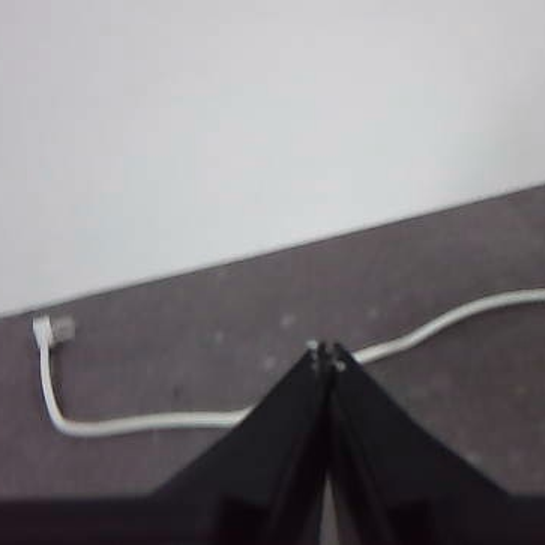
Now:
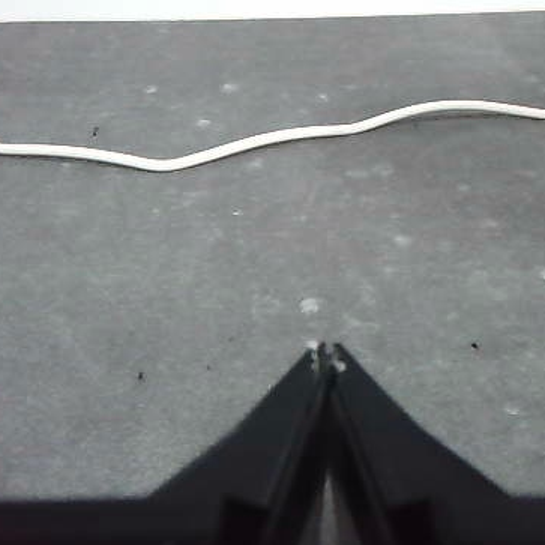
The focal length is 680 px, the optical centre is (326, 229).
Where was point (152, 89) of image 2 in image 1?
[219, 336]
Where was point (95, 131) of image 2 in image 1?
[176, 392]
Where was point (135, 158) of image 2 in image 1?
[216, 414]
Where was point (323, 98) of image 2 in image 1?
[373, 315]
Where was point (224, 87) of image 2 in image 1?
[283, 321]
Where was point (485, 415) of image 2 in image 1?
out of view
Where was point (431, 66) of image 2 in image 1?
[466, 261]
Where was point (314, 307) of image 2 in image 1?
out of view
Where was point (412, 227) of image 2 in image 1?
[480, 442]
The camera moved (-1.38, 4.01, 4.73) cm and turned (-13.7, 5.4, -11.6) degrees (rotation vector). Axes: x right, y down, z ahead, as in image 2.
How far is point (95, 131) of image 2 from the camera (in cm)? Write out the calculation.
In image 1: (176, 392)
Lens distortion: small
Corrected for the turn = (176, 392) rotated by (13.7, -5.4, 11.6) degrees = (98, 190)
Disparity in y = 190 - 131 = 59 px
Pixels from centre = 190 - 229 = -39 px
Depth = (focal length · move down - pixels from centre · move ahead) / disparity = (680 · 4.01 - (-39) · 4.73) / 59 = (2726.8 - (-184.47)) / 59 = 2911.27 / 59 = 49.3 cm
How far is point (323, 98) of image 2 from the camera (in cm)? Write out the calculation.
In image 1: (373, 315)
Lens distortion: small
Corrected for the turn = (373, 315) rotated by (13.7, -5.4, 11.6) degrees = (307, 154)
Disparity in y = 154 - 98 = 56 px
Pixels from centre = 154 - 229 = -75 px
Depth = (focal length · move down - pixels from centre · move ahead) / disparity = (680 · 4.01 - (-75) · 4.73) / 56 = (2726.8 - (-354.75)) / 56 = 3081.55 / 56 = 55.0 cm
